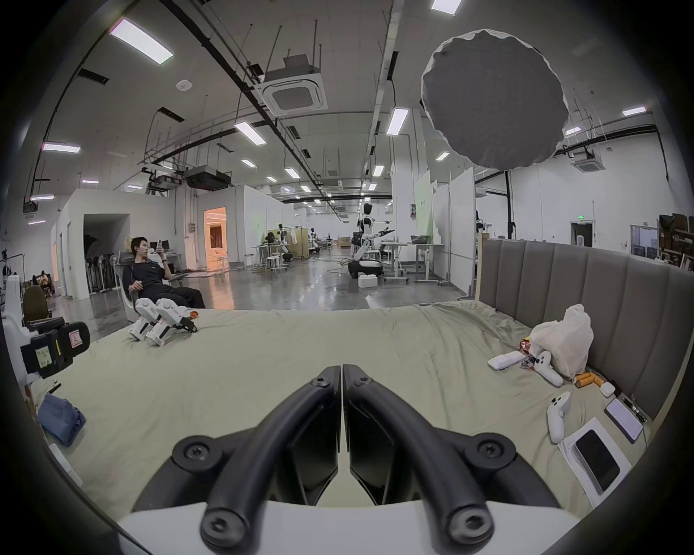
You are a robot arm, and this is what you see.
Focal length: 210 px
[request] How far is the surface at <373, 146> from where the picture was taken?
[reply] Approx. 591.2 cm.
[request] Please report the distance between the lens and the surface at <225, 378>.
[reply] Approx. 46.3 cm.
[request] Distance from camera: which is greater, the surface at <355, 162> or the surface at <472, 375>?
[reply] The surface at <355, 162>.
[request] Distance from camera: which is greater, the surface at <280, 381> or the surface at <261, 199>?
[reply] The surface at <261, 199>.
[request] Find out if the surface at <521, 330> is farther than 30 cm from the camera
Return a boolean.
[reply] True
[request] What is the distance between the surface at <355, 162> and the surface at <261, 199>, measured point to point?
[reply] Approx. 381.3 cm.
